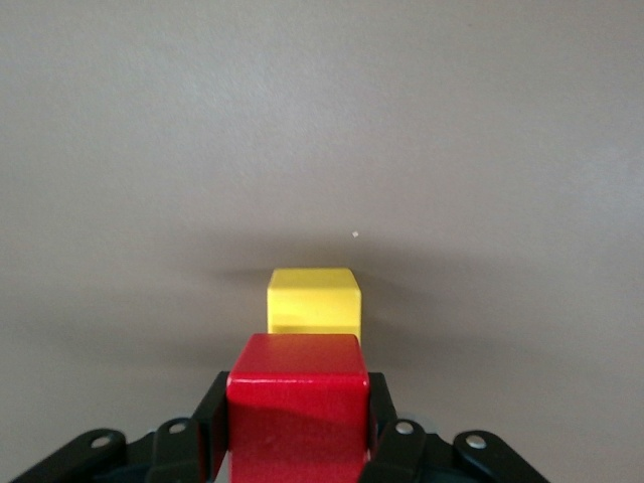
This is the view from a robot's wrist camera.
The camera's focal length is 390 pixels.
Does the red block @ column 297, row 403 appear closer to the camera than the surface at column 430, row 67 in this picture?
yep

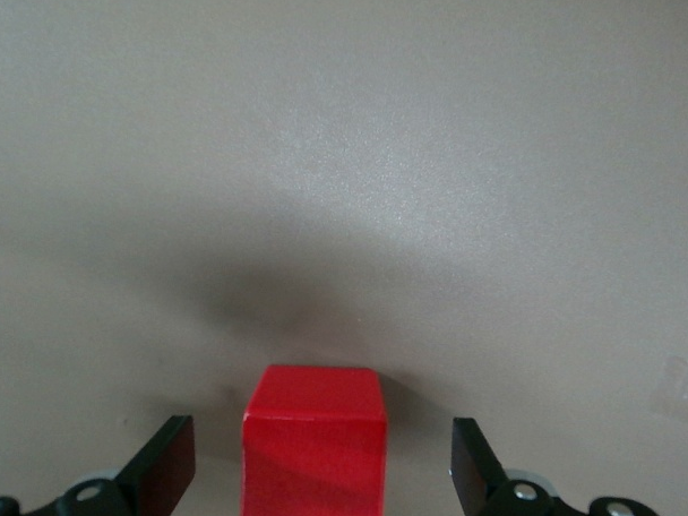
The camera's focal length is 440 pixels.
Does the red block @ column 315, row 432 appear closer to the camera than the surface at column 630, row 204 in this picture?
yep

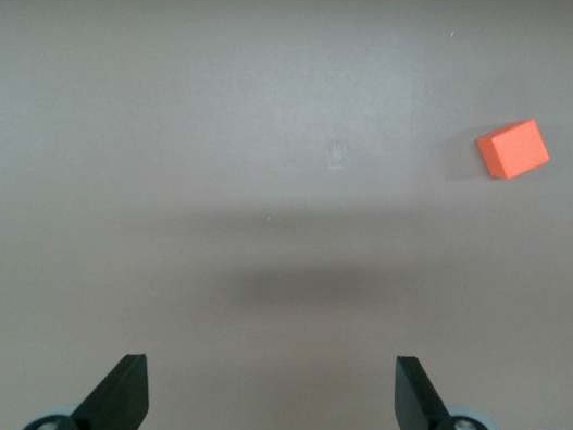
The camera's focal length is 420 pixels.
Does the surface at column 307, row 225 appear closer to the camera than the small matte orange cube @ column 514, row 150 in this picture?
nope

